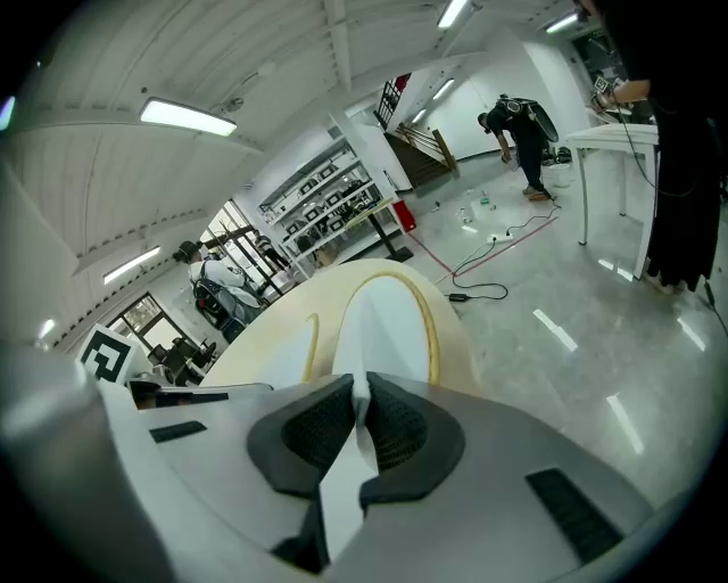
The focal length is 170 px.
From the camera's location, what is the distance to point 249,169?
2.84 metres

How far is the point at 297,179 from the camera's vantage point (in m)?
2.80

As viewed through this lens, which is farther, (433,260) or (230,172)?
(230,172)

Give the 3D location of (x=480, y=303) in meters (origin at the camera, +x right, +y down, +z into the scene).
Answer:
(0.892, 0.127, 1.099)

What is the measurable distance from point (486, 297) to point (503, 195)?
6.851 ft

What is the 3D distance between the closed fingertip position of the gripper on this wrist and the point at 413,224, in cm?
310.4

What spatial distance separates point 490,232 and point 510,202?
0.82 m

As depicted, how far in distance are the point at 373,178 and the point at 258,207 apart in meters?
2.19

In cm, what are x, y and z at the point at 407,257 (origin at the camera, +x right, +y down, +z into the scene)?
(66.2, -37.4, 222.4)

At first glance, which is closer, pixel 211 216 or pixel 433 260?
pixel 433 260

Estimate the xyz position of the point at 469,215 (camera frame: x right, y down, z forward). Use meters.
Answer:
(1.583, -0.999, 2.109)

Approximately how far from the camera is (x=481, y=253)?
57.96 inches

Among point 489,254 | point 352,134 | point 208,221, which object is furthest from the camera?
point 208,221

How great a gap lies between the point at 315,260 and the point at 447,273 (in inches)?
114.91

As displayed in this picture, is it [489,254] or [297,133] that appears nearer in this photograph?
[489,254]

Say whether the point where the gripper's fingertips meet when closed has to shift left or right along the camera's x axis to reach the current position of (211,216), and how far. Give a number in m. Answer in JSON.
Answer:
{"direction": "left", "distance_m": 3.538}

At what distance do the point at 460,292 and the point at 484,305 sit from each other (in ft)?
0.84

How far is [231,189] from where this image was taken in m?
3.02

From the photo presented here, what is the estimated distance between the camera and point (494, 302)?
103.2 cm

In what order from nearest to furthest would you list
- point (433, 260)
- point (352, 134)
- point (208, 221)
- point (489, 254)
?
point (489, 254) → point (433, 260) → point (352, 134) → point (208, 221)

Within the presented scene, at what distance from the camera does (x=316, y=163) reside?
2641 mm

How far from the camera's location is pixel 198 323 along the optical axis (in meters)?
3.25

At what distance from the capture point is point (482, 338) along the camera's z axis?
912 mm

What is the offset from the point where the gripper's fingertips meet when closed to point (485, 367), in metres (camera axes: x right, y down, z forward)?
(0.724, 0.404, 0.685)

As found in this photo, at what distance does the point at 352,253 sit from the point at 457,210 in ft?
6.56

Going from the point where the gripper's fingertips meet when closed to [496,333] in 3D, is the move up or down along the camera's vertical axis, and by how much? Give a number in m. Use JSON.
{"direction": "down", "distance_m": 0.237}

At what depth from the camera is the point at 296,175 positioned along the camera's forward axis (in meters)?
2.66
